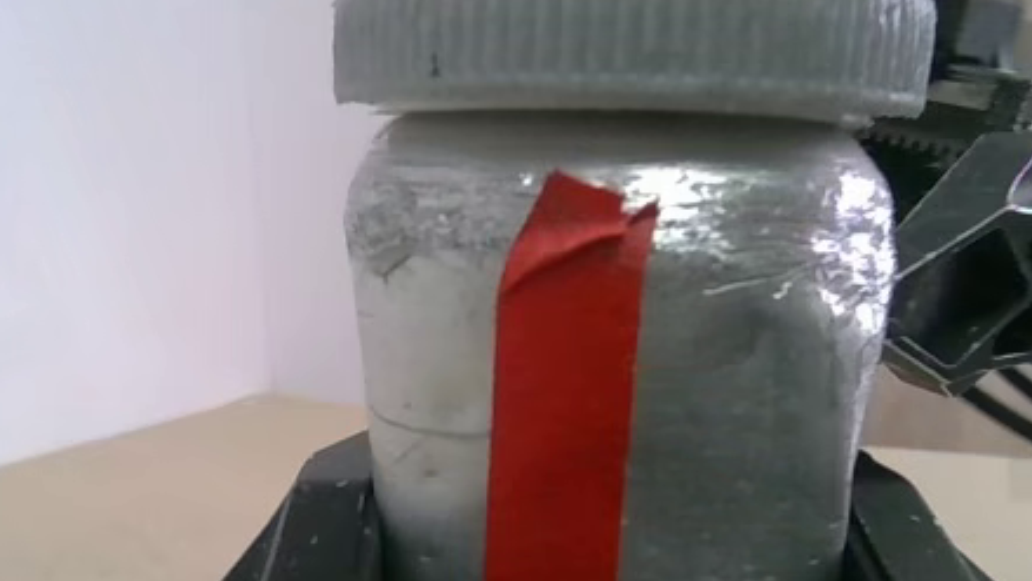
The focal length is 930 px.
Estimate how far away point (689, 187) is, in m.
0.06
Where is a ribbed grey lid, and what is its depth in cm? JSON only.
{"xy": [628, 36], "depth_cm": 6.0}
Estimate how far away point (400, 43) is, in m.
0.07
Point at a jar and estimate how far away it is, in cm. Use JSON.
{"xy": [610, 521], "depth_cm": 6.4}
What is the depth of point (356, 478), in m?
0.08
